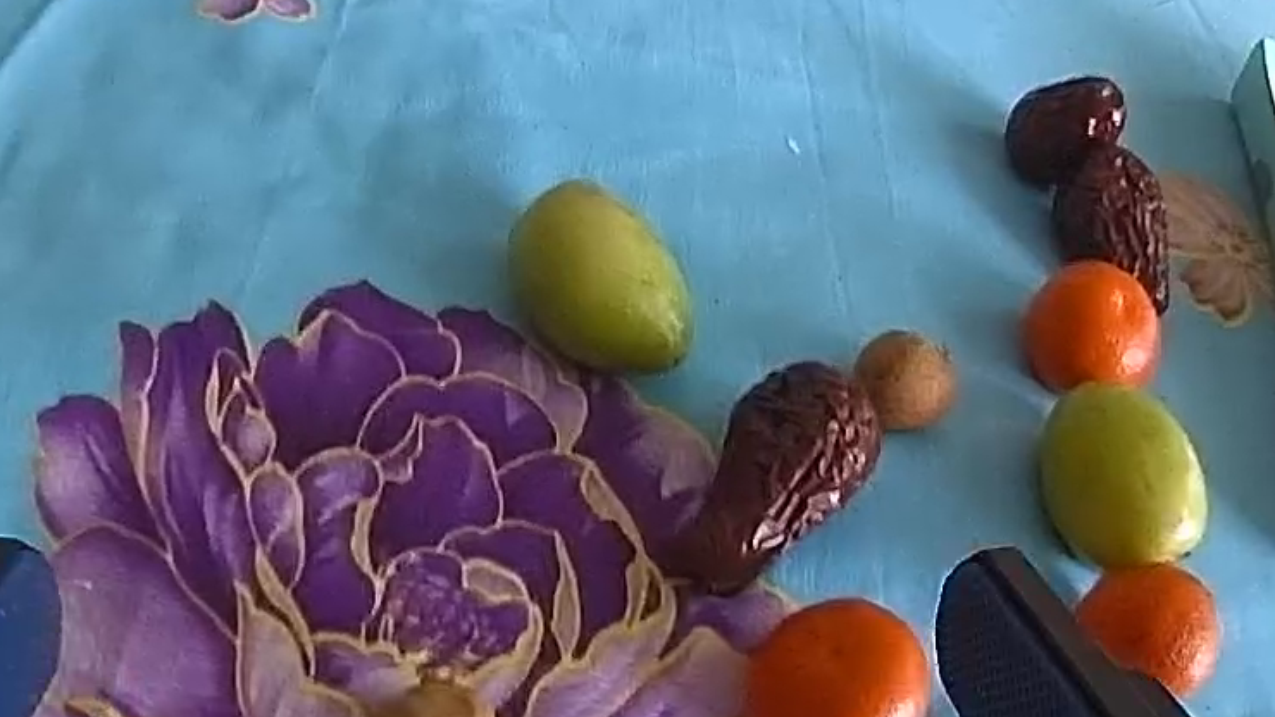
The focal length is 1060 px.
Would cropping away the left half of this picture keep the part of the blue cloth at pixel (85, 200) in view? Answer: no
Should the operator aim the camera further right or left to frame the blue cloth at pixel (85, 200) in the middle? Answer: left
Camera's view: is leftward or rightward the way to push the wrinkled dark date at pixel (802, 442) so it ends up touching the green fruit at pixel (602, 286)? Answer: leftward
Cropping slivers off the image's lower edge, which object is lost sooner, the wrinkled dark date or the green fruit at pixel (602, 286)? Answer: the wrinkled dark date
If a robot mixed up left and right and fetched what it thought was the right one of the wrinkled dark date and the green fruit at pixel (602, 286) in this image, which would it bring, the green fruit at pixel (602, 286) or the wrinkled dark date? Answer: the green fruit
